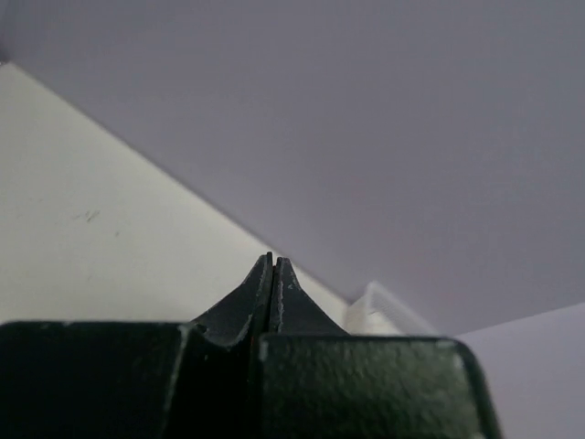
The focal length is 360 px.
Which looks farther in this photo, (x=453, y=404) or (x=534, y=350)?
(x=534, y=350)

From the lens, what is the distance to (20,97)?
57.1 centimetres

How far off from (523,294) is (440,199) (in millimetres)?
375

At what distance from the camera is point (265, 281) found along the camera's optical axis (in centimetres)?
11.5

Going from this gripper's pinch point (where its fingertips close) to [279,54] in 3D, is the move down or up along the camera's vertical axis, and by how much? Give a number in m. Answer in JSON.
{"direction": "up", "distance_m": 0.260}

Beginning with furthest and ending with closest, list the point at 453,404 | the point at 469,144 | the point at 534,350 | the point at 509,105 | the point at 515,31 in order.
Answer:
the point at 534,350 → the point at 469,144 → the point at 509,105 → the point at 515,31 → the point at 453,404

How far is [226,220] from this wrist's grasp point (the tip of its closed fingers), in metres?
0.621

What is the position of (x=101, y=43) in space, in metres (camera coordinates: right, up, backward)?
(-0.294, 0.277, -0.549)

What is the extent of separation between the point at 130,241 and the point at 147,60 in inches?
11.49

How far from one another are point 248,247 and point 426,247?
382 millimetres

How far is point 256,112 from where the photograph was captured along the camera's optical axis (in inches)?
23.41

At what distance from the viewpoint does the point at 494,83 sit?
49.1cm

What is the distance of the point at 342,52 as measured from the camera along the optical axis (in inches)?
19.64

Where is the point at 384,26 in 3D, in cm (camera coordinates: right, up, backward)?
(12.2, 25.6, -46.5)

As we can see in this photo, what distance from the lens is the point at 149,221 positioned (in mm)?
634

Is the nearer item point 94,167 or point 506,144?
point 506,144

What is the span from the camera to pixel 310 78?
0.535 m

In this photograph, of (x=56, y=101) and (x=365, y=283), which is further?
(x=365, y=283)

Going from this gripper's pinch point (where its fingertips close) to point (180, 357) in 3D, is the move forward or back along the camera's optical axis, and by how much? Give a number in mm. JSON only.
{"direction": "back", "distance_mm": 114}

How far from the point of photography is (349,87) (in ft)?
1.751

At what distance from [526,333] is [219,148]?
842 millimetres

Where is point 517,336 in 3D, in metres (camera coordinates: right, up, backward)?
(0.562, -0.283, -0.878)

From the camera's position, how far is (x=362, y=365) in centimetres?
3.2

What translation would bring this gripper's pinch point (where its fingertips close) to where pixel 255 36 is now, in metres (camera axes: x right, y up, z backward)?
(-0.044, 0.280, -0.353)

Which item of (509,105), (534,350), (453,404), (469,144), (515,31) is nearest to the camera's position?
(453,404)

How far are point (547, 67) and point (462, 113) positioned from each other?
0.111 m

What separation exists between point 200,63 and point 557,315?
945 millimetres
